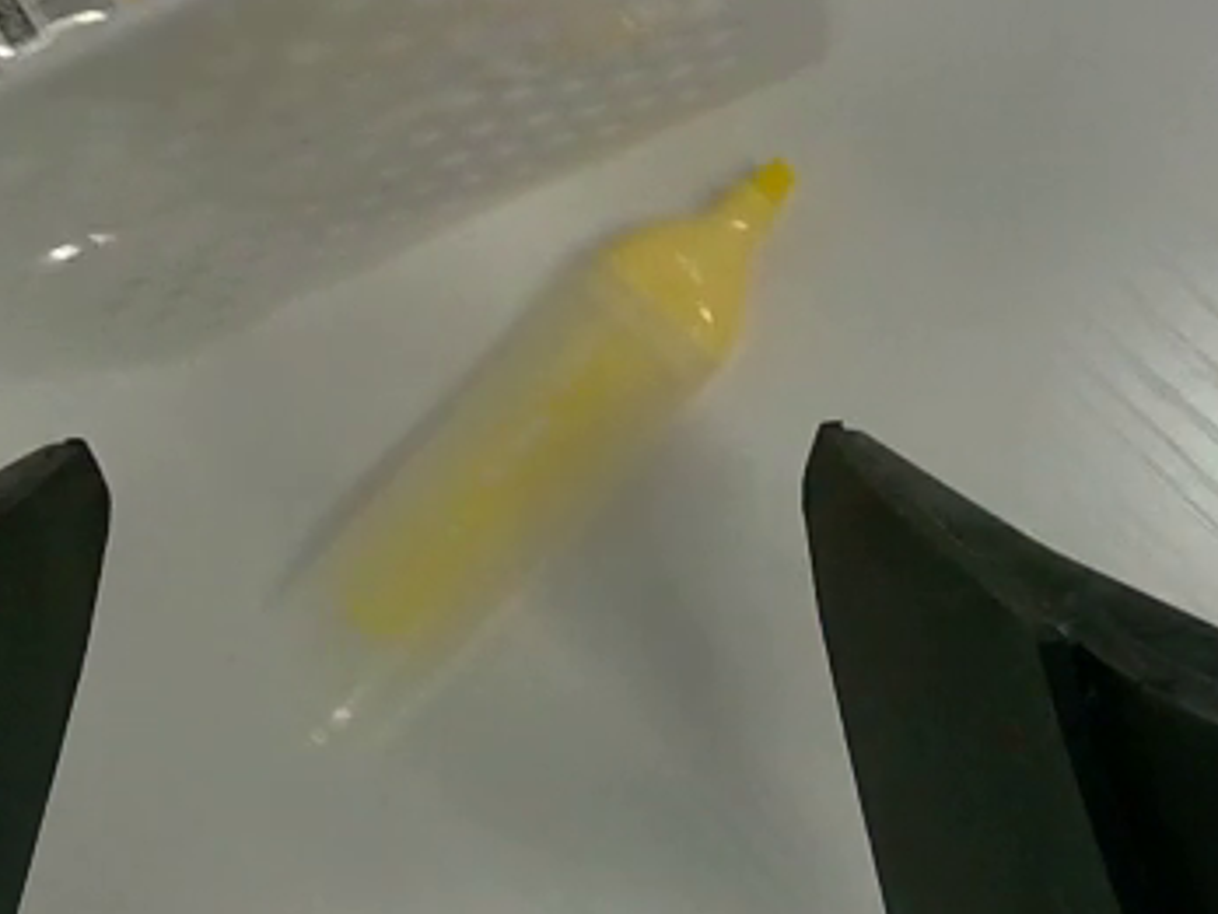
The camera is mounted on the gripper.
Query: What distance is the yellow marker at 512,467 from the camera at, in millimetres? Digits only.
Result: 192
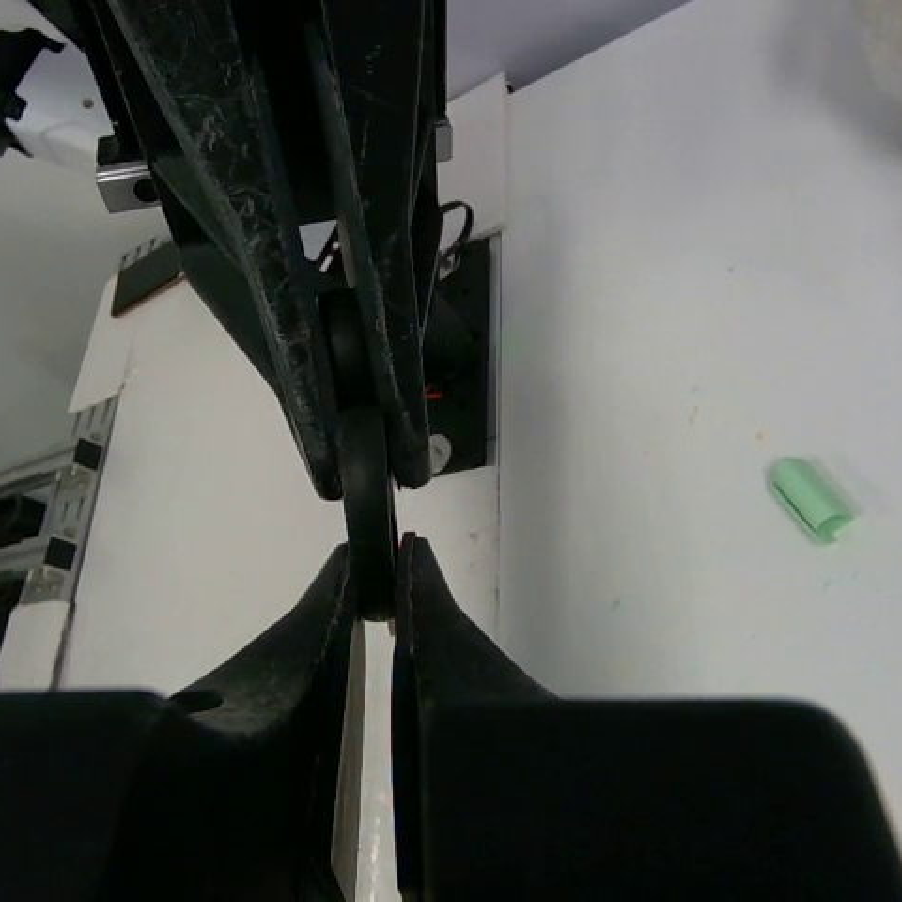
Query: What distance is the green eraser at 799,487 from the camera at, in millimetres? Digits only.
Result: 365
